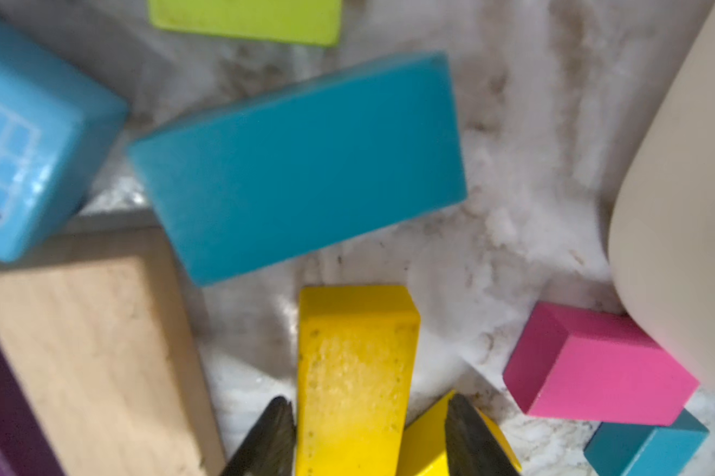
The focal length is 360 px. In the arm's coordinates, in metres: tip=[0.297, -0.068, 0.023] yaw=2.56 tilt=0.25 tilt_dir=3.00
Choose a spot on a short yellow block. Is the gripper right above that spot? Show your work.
Short yellow block: at (352, 392)
Going straight down, the gripper lands at: (371, 414)
Error right in the picture ≈ -0.005 m
Error up in the picture ≈ 0.011 m
Picture right, in the arm's axes = (cos(yaw), sin(yaw)) = (cos(2.56), sin(2.56)) = (-0.836, 0.549)
Picture up, in the arm's axes = (-sin(yaw), cos(yaw)) = (-0.549, -0.836)
Move = error right × picture right + error up × picture up = -0.005 × (-0.836, 0.549) + 0.011 × (-0.549, -0.836) = (-0.002, -0.012) m
Goal = tip + move = (0.297, -0.068) + (-0.002, -0.012) = (0.295, -0.080) m
Distance to move = √((-0.002)² + (-0.012)²) = 0.012 m
Lined up (within 0.02 m)? 0.012 < 0.02, so yes
